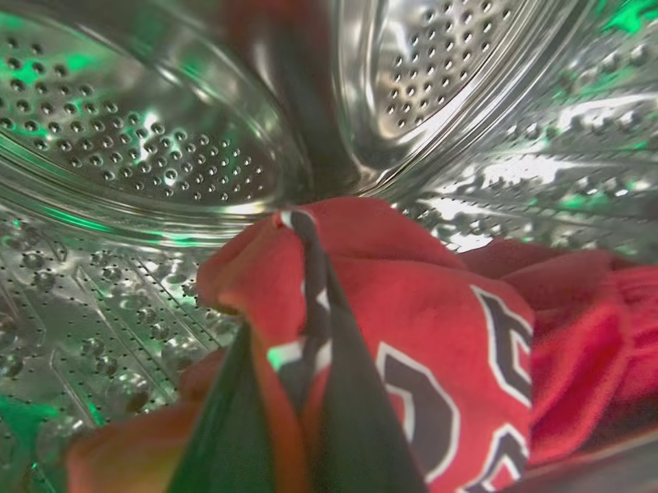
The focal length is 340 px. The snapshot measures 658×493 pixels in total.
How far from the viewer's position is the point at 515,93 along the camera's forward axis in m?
0.32

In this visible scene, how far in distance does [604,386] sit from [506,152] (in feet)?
0.79

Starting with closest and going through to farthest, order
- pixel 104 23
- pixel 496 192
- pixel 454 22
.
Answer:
1. pixel 104 23
2. pixel 454 22
3. pixel 496 192

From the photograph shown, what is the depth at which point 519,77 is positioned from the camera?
1.033 ft

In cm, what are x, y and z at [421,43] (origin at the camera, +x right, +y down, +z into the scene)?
(7.7, -17.2, 28.6)

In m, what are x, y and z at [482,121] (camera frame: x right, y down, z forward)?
(0.149, -0.123, 0.339)

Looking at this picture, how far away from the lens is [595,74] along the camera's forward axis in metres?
0.29

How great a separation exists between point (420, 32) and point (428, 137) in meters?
0.10

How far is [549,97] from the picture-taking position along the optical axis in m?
0.31

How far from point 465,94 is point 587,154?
11.7cm

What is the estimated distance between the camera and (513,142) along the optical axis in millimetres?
333

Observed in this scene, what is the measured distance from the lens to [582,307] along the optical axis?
0.551 feet

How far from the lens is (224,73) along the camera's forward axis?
0.27 m

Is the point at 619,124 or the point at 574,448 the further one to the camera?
the point at 619,124

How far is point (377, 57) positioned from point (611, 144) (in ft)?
0.68

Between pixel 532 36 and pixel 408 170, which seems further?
pixel 408 170

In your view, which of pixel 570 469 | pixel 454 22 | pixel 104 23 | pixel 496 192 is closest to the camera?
pixel 570 469

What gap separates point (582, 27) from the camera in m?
0.28

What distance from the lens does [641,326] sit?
160 millimetres

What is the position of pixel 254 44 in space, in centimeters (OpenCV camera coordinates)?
(-5.8, -15.6, 25.5)

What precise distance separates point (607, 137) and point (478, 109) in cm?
10.7

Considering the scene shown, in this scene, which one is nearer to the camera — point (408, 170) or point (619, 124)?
point (619, 124)

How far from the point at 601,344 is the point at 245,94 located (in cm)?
29.6
